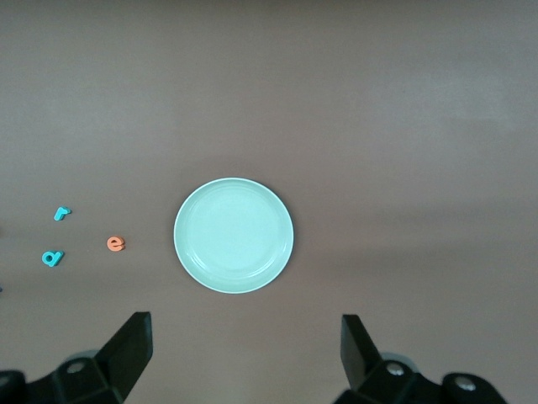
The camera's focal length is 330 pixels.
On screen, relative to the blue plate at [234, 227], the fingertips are lower.
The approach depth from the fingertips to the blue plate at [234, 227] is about 0.395 metres.
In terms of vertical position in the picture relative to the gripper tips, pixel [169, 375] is further down.
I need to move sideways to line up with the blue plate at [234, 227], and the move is 0.049 metres left.
